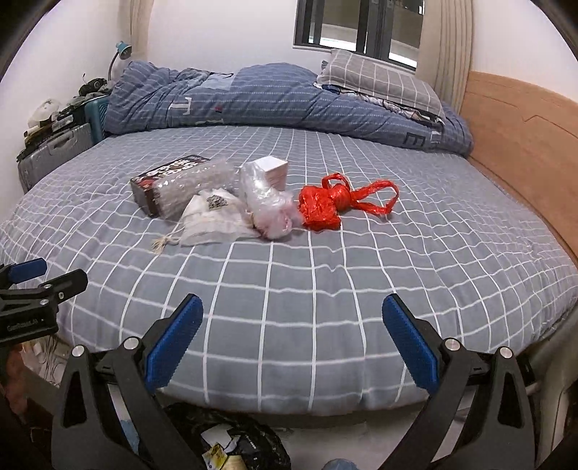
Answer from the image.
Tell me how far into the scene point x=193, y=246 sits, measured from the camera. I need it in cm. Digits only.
25.6

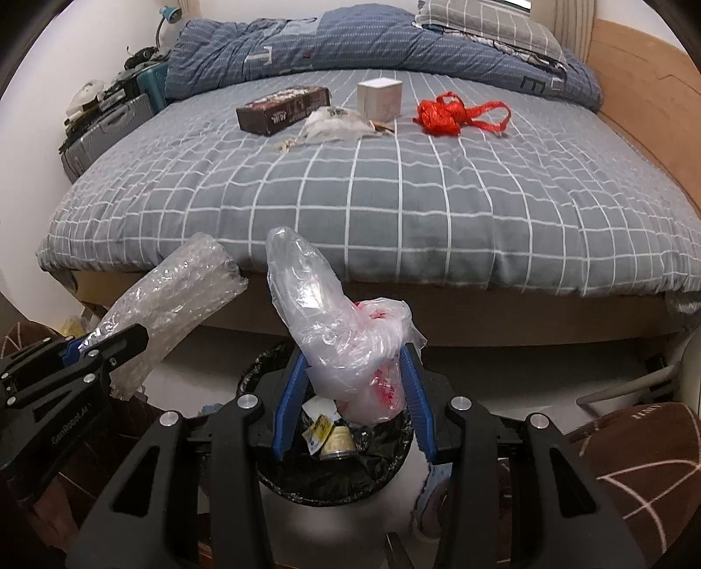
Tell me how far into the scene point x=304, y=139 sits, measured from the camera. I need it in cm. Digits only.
32.5

